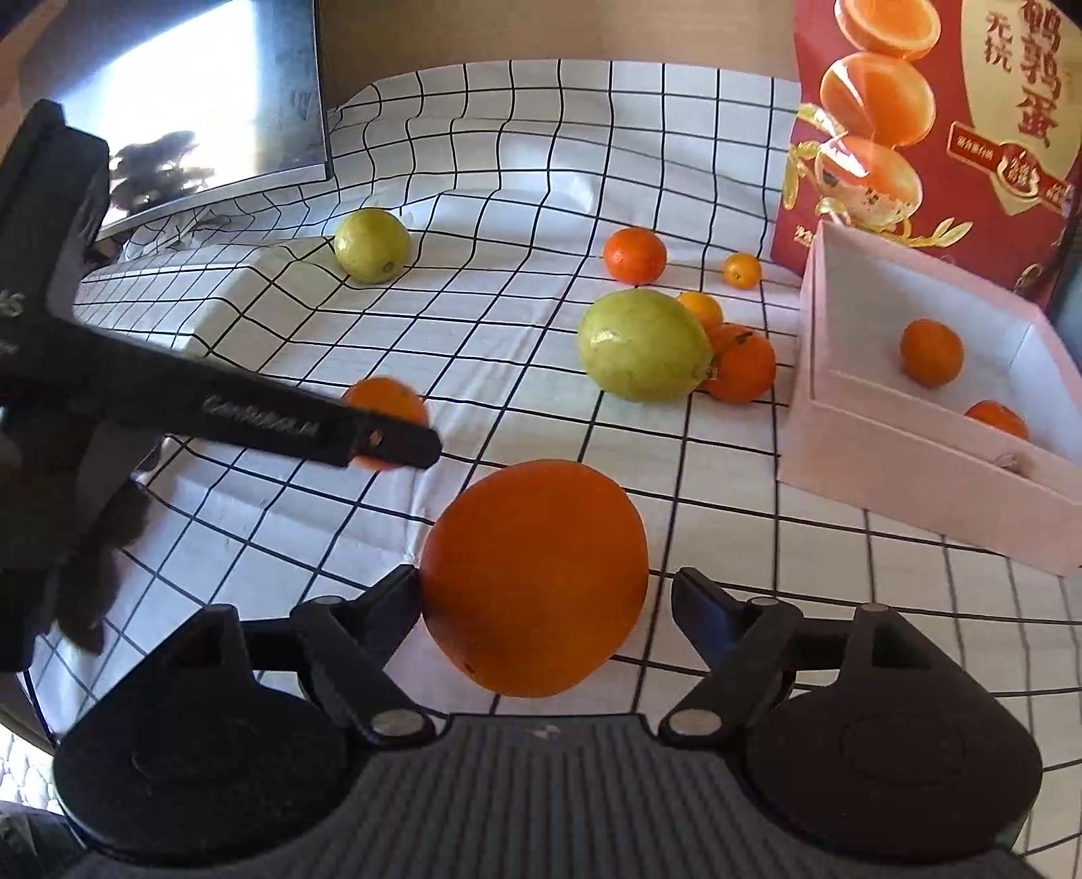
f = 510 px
Tell me how wide the big green fruit at pixel [644, 346] is. Report lengths in centimetres. Digits only.
Answer:
6.5
Can you tell me which is farther away, the big green fruit at pixel [644, 346] or the large orange at pixel [535, 568]?
Answer:
big green fruit
Give me the range from the camera to the pink box. Report lengths in centimetres. Digits only.
Answer:
18.3
How far is it from the pink box at pixel [873, 441] over to the big green fruit at pixel [644, 346] in centimetres? Digits only.
Answer:
11.3
